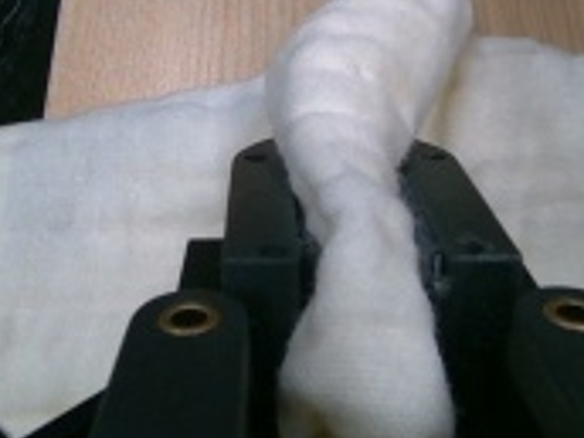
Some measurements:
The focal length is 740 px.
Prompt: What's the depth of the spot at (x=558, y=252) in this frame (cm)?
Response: From the viewpoint of this photo, the spot at (x=558, y=252) is 12.1 centimeters away.

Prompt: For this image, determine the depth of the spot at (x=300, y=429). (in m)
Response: The range from the camera to the spot at (x=300, y=429) is 0.074 meters.

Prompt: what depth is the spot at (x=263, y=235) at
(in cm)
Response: In this image, the depth of the spot at (x=263, y=235) is roughly 7.9 centimeters.

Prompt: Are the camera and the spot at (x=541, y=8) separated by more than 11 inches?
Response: no

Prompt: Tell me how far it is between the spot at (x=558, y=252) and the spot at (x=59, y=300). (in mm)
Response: Taking depth into account, the spot at (x=558, y=252) and the spot at (x=59, y=300) are 78 millimeters apart.

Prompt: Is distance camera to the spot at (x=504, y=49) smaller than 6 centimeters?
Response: no

